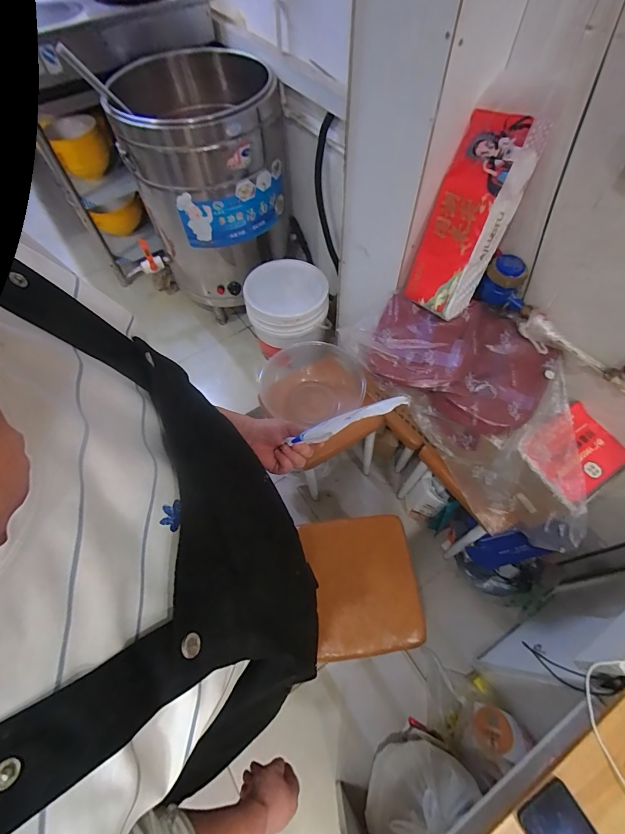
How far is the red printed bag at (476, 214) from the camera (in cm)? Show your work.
Opposite edges: (517, 113), (429, 311)
Real size ≈ 45.5 cm
Size in pixels = √((517 − 429)² + (311 − 113)²) = 217 px
Focal length ≈ 380 px
Distance from the camera = focal length × real size / size in pixels = 380 × 45.5 / 217 = 79.7 cm
